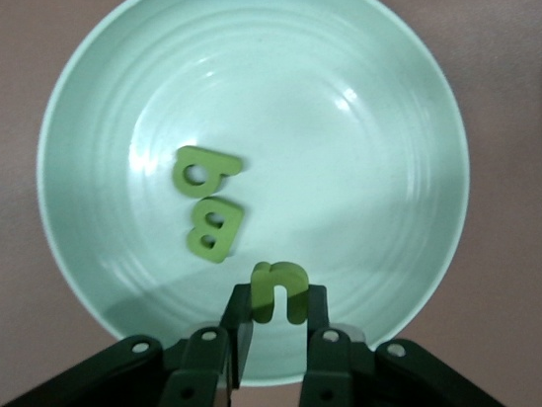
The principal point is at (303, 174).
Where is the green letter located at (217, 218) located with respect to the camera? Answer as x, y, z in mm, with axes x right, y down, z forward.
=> (-44, 23, 197)
